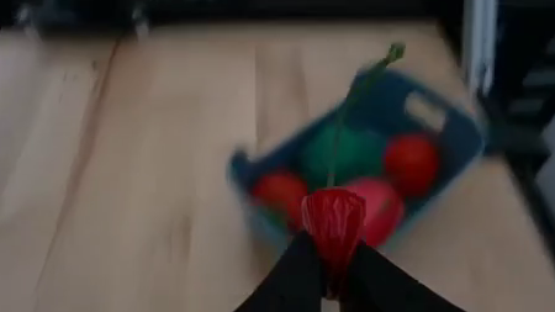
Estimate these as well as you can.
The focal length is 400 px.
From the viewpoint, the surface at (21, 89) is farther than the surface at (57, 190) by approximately 2.8 inches.
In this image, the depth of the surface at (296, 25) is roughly 17.2 inches.
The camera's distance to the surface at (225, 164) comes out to 12.3 inches.
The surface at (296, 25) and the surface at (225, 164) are 7.9 inches apart.
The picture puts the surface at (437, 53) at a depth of 16.2 inches.
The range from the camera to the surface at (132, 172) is 12.1 inches.
